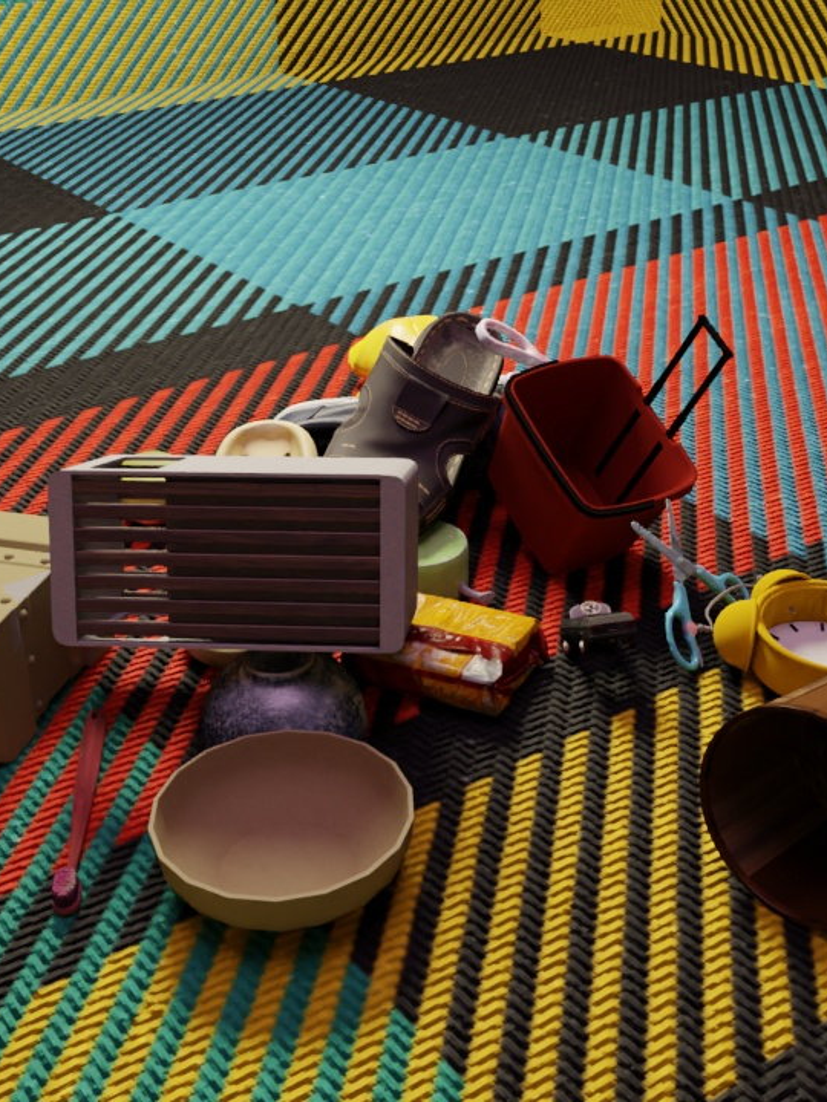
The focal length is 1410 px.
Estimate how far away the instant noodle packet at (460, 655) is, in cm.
100.4
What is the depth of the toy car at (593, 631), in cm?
100.4
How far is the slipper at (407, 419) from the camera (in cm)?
112.9
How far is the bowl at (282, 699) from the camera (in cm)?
94.6
